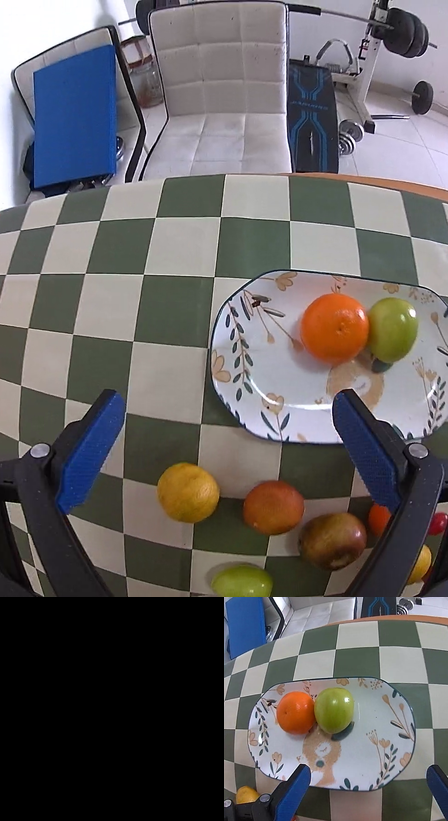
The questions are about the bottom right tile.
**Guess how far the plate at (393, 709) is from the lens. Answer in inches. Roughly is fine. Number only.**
8

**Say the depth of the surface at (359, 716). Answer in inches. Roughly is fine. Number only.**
8

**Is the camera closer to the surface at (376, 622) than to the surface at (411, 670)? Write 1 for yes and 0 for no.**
0

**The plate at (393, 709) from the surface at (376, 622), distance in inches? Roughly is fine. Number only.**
7

